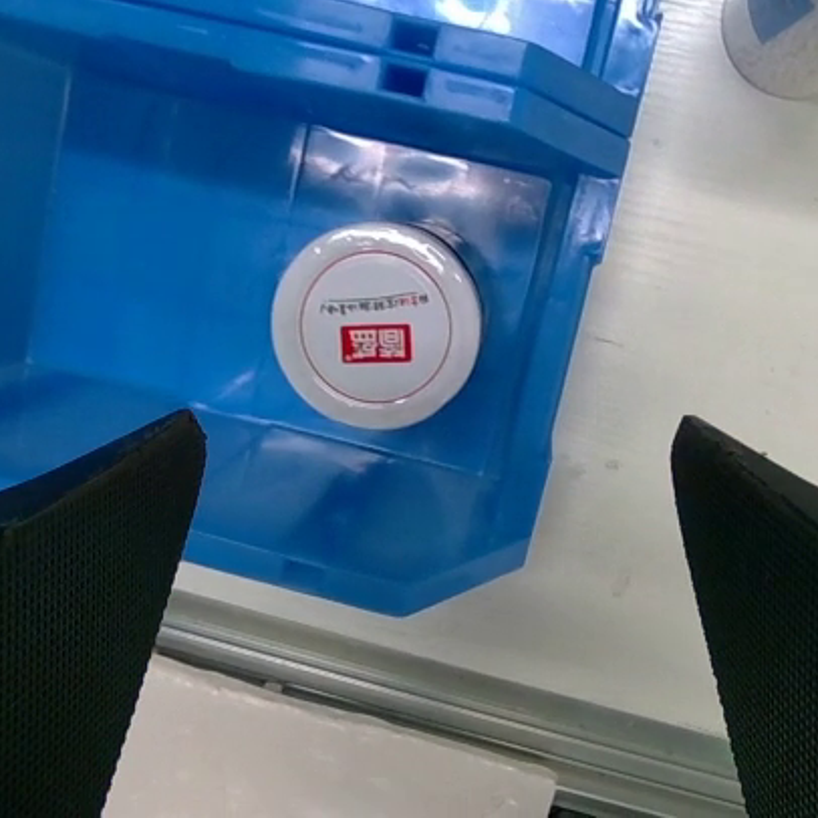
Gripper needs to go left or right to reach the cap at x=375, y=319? left
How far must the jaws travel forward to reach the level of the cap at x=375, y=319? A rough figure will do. 7 cm
